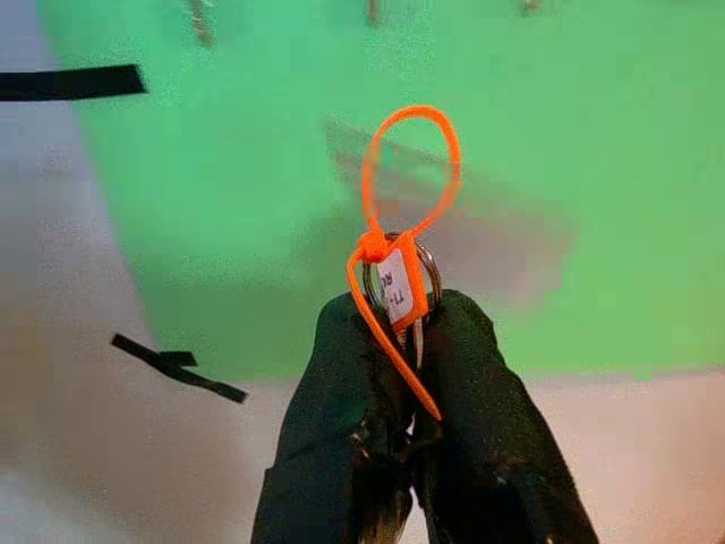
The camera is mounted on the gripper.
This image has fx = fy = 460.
Depth reading at the spot at pixel (x=299, y=119)? (Unit: centimetres) A rough figure will do.

26 cm

Depth reading at the spot at pixel (x=45, y=169)? (Unit: centimetres) A rough figure will do.

28 cm

Depth reading at the spot at pixel (x=404, y=84)? (Unit: centimetres) A rough figure will do.

25 cm

Depth reading at the spot at pixel (x=298, y=93)? (Unit: centimetres) A rough figure will do.

25 cm

